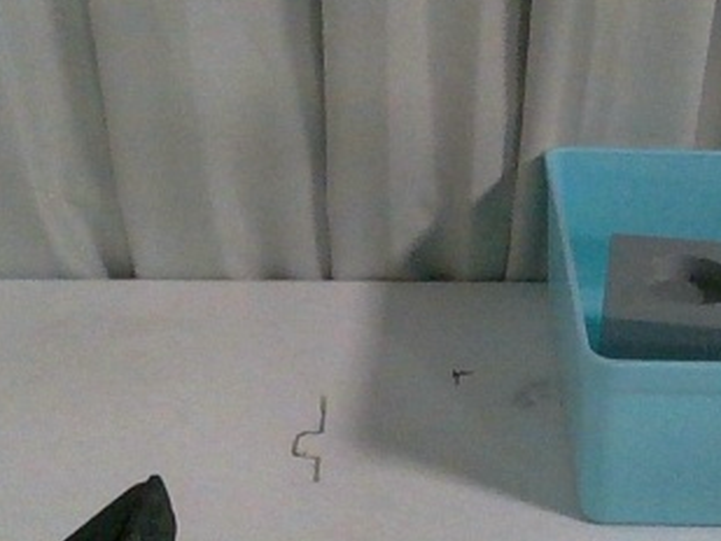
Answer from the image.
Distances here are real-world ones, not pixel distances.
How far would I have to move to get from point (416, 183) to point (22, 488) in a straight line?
roughly 289 millimetres
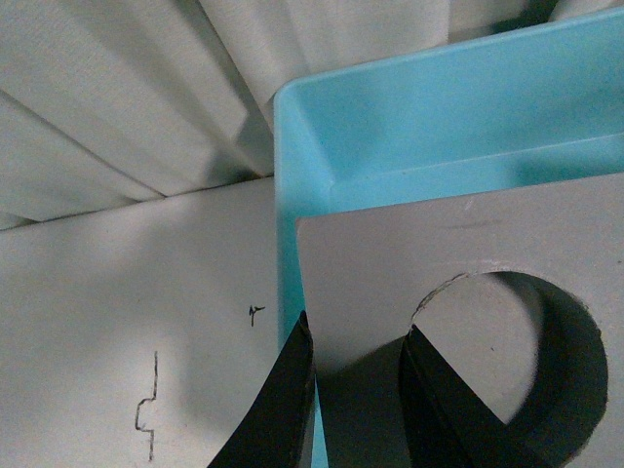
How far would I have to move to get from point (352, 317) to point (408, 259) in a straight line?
roughly 19 millimetres
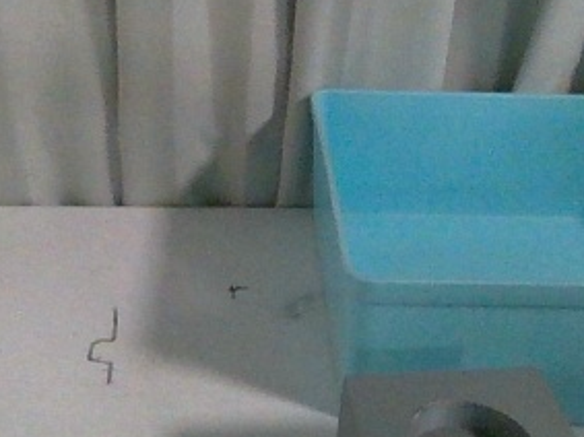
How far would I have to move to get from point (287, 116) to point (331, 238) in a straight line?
roughly 153 millimetres
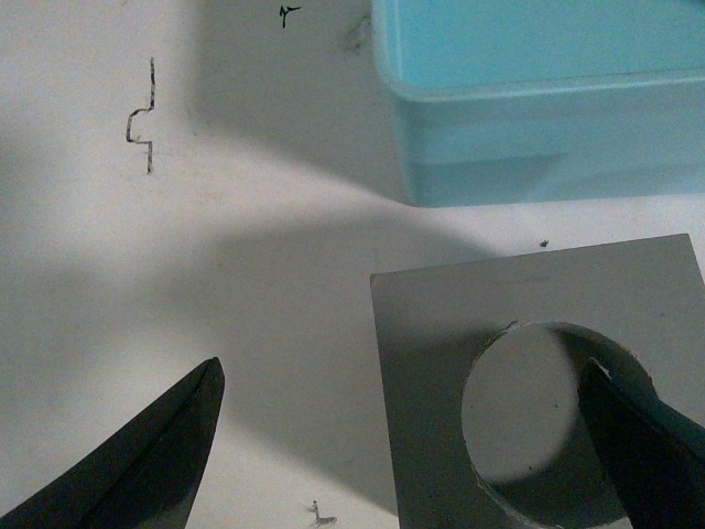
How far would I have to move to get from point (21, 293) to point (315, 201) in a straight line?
roughly 162 millimetres
